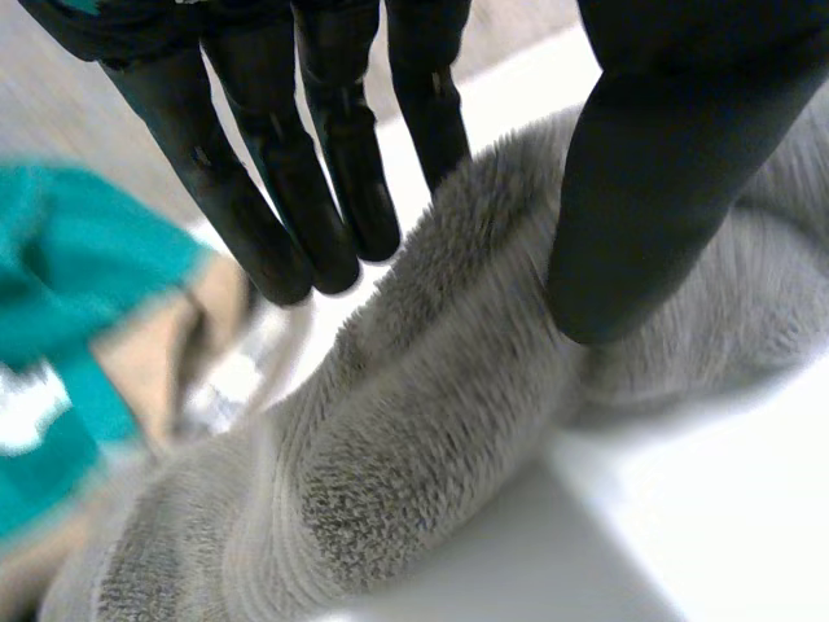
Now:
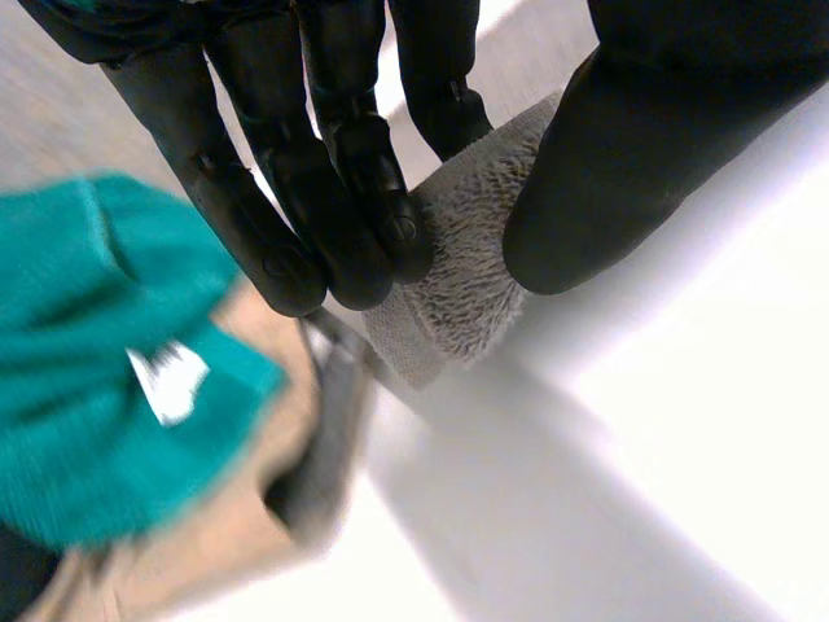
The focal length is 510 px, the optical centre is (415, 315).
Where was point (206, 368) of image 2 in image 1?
[68, 402]
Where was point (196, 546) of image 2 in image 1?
out of view
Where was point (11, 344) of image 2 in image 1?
out of view
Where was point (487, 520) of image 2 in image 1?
out of view
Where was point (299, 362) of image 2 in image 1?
[155, 425]
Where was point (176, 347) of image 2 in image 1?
[45, 368]
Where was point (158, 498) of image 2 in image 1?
out of view
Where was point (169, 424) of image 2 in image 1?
[5, 453]
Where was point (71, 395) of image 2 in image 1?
out of view
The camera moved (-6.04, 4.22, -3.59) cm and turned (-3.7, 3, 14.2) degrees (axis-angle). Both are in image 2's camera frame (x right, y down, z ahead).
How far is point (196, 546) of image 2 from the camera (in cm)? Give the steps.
In image 1: out of view, so can't triangulate
Depth ≈ 21.1 cm
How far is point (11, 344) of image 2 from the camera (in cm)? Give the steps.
In image 1: out of view, so can't triangulate
Depth ≈ 27.5 cm
